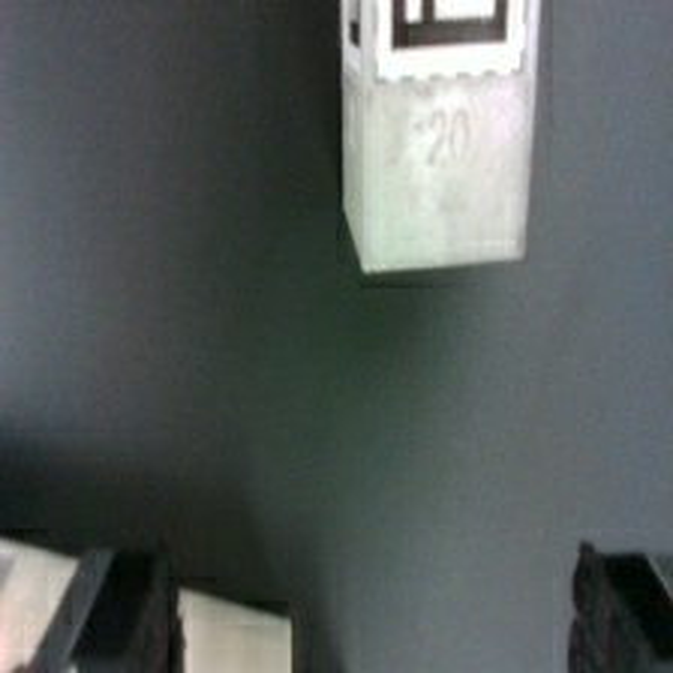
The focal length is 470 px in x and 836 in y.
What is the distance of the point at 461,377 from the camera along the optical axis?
12.6cm

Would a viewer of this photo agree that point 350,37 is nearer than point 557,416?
Yes

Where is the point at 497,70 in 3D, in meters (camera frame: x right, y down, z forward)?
(0.026, -0.025, 0.081)

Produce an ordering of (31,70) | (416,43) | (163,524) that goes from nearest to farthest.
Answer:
(416,43) → (31,70) → (163,524)

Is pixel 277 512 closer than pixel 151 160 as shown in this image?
No

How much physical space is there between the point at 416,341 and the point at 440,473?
0.024m

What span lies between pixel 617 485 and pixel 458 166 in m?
0.092

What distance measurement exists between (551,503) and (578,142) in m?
0.058

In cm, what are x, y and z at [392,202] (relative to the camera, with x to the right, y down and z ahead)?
(0.9, -1.3, 8.3)

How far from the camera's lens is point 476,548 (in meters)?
0.138

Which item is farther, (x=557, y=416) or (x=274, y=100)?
(x=557, y=416)

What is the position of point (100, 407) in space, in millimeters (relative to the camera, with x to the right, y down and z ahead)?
(-59, 10, 116)

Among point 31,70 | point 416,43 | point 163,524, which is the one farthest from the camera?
point 163,524

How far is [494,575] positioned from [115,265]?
0.113 m

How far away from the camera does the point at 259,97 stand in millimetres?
106

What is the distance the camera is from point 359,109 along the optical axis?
0.085 m

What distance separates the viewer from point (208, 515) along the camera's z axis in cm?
12.5

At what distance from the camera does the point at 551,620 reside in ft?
0.481

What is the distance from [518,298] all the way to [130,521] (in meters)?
0.106

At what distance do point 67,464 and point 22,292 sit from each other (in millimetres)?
26

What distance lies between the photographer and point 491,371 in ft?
0.416

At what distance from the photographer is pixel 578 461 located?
5.36 inches

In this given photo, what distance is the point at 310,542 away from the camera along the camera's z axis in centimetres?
13.1
